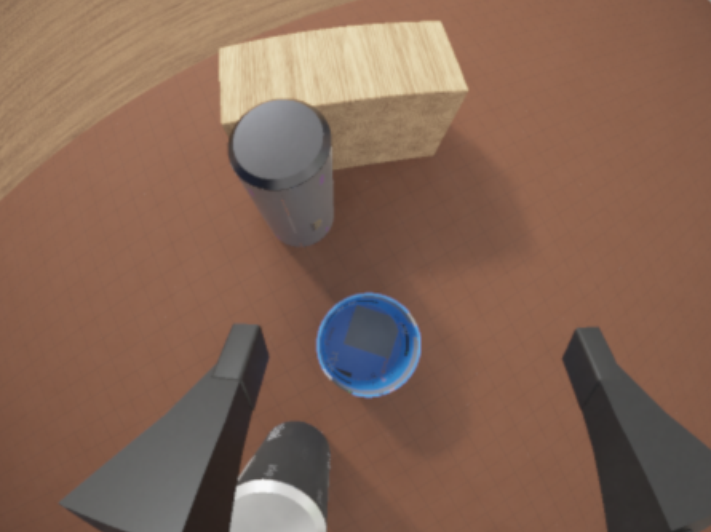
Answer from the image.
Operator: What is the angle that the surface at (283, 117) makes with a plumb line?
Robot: about 90 deg
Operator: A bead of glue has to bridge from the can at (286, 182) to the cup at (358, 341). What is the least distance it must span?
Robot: about 54 millimetres
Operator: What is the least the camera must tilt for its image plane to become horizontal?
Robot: about 10 deg
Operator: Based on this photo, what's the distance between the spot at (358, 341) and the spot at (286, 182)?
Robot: about 154 millimetres
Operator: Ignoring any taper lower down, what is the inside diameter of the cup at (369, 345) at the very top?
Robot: about 61 millimetres
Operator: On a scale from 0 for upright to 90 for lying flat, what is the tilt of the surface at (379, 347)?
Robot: about 90 deg
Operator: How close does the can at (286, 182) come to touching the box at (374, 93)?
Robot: about 9 millimetres
